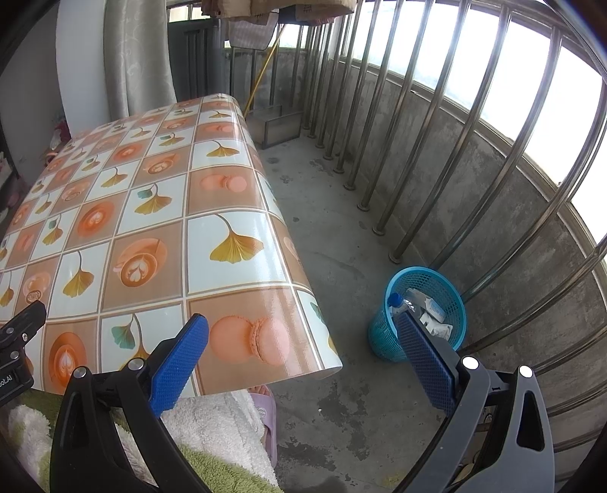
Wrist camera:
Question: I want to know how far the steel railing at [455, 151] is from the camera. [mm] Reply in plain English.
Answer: Approximately 508 mm.

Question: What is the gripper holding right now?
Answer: Nothing, it's empty.

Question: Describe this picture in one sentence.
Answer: A gripper with blue pads is in front of a table with a patterned covering, beside a concrete wall with metal bars and a blue basket of trash on the floor.

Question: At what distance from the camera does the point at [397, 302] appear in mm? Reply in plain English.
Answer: Estimated at 504 mm.

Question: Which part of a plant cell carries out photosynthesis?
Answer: The chloroplast

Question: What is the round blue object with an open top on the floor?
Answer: It is a plastic basket being used as a trash bin.

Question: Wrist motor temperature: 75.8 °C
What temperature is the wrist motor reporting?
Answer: The wrist motor is reporting 75.8 °C.

